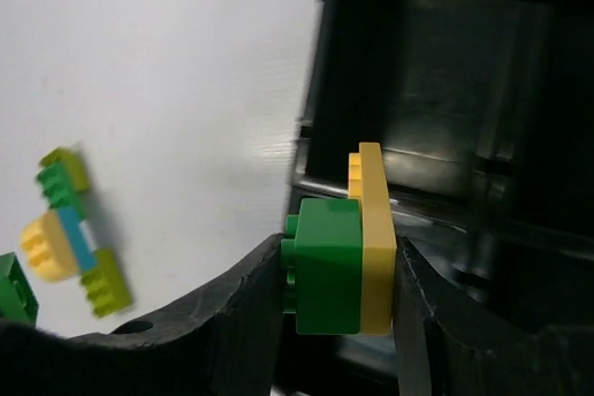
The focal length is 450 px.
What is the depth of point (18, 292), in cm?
21.0
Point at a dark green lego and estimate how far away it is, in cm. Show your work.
Pixel: (324, 238)
Edge pixels: (321, 199), (321, 333)
Span in the image = 333 − 199 = 134 px
Physical span ≈ 4.3 cm
Distance = focal length × physical span / span in the image = 450 × 4.3 / 134 = 14.4 cm
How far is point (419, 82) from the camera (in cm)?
33.1
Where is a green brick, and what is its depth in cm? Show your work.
Pixel: (54, 181)
Edge pixels: (47, 200), (73, 188)
Span in the image = √((73 − 47)² + (200 − 188)²) = 29 px
Physical span ≈ 3.0 cm
Distance = focal length × physical span / span in the image = 450 × 3.0 / 29 = 46.6 cm
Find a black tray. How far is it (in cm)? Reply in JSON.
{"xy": [527, 73], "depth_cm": 22.9}
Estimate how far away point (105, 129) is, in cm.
45.4
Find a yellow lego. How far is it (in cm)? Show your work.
Pixel: (44, 242)
Edge pixels: (35, 221), (60, 280)
Span in the image = √((60 − 35)² + (280 − 221)²) = 64 px
Physical span ≈ 5.8 cm
Distance = focal length × physical span / span in the image = 450 × 5.8 / 64 = 40.8 cm
